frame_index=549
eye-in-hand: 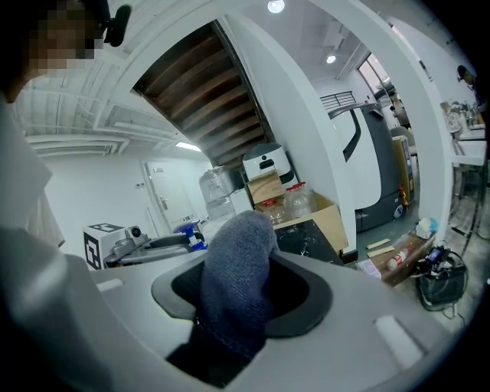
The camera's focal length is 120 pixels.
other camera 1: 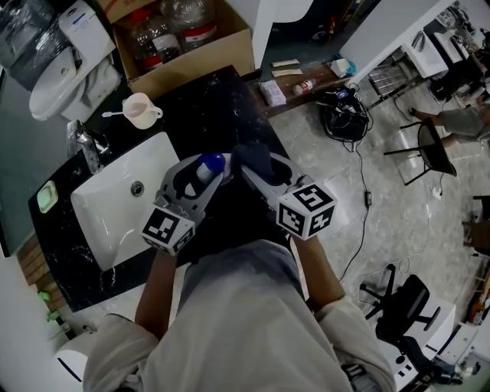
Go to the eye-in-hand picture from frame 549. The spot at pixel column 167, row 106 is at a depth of 4 ft.
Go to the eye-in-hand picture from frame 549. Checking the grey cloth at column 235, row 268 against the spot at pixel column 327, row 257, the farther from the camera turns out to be the spot at pixel column 327, row 257.
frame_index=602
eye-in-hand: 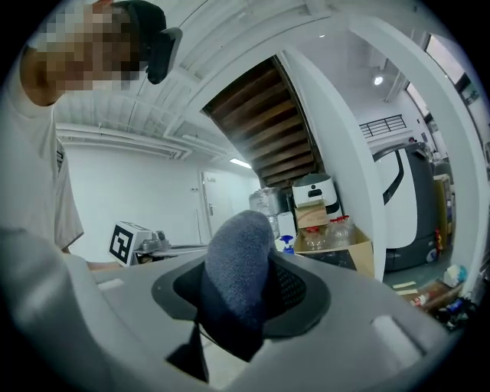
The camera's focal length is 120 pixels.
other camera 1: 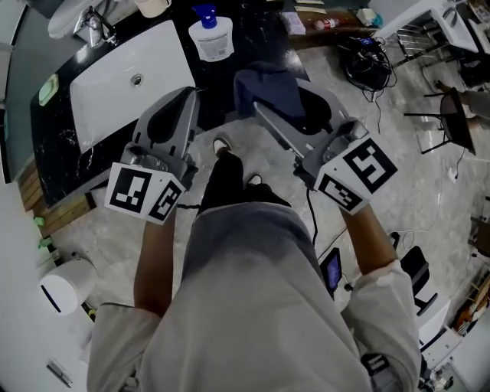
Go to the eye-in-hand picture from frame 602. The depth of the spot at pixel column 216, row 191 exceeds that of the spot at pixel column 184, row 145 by 3 ft.
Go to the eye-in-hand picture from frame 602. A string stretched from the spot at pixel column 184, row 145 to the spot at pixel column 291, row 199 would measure 8 ft.
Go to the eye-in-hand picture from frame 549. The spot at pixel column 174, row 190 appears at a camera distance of 9 ft.
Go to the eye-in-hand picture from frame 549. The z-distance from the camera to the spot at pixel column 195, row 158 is 13 ft.
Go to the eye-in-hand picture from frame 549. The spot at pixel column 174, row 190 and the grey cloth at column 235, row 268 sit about 10 ft from each other.
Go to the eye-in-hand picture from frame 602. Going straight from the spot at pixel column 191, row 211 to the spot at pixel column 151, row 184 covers 3 ft.
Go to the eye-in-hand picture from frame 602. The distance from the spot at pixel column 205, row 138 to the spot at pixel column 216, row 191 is 5 ft.
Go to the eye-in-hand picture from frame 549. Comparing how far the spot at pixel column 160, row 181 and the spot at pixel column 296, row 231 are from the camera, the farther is the spot at pixel column 160, row 181.
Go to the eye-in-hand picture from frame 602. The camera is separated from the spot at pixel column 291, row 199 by 7 ft.
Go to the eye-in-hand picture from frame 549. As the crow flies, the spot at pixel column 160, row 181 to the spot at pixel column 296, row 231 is 10 ft.
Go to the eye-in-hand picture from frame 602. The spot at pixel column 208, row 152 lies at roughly 9 ft from the camera.
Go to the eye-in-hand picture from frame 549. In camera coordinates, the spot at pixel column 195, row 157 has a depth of 13 ft.
